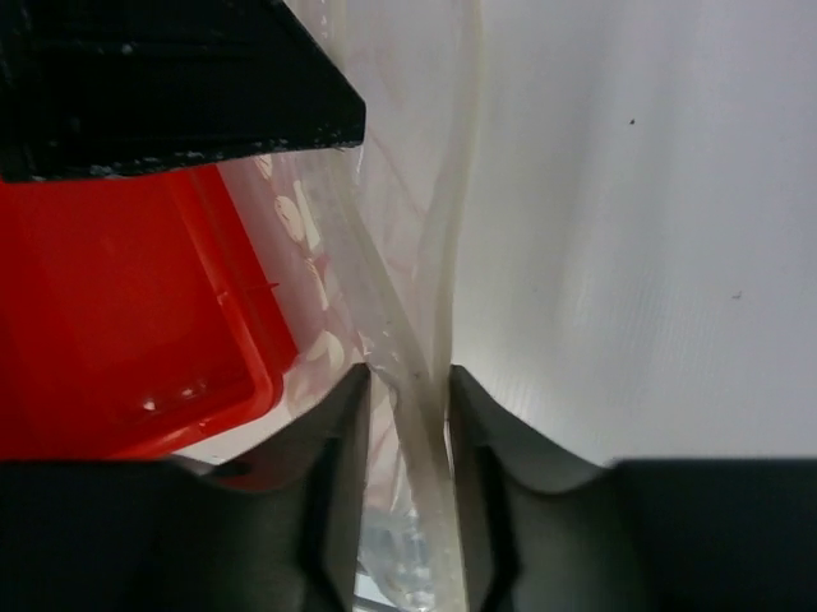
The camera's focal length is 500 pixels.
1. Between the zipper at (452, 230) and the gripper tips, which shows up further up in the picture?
The zipper at (452, 230)
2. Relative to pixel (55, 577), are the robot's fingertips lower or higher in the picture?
Higher
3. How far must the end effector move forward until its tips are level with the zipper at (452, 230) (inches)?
About 6.7 in
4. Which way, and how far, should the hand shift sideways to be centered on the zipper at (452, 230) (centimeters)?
2.8 cm to the right
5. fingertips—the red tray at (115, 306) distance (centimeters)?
About 33.4 cm
